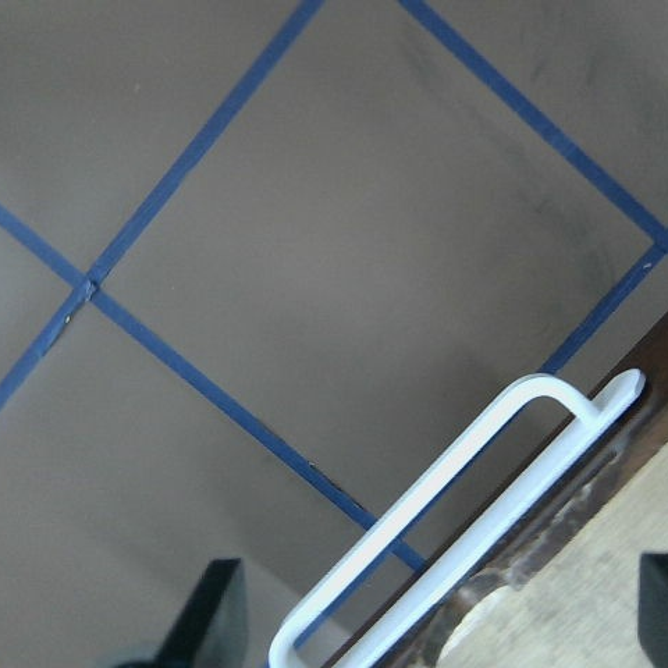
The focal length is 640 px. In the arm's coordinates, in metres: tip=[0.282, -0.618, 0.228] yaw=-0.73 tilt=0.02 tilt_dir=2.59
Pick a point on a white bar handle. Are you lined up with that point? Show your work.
White bar handle: at (597, 414)
Where the gripper would land: (415, 393)
Error right in the image ≈ 0.066 m
Error up in the image ≈ 0.020 m (measured parallel to the ground, though from here the point appears below the landing spot)
Image right, in the arm's axes = (cos(yaw), sin(yaw)) = (cos(-0.73), sin(-0.73)) = (0.745, -0.667)
Image up, in the arm's axes = (-sin(yaw), cos(yaw)) = (0.667, 0.745)
Move = error right × image right + error up × image up = 0.066 × (0.745, -0.667) + 0.020 × (0.667, 0.745) = (0.063, -0.029) m
Target = tip + move = (0.282, -0.618) + (0.063, -0.029) = (0.345, -0.647) m
Distance to move = √(0.063² + (-0.029)²) = 0.069 m
Lined up (within 0.02 m)? 0.069 ≥ 0.02, so no
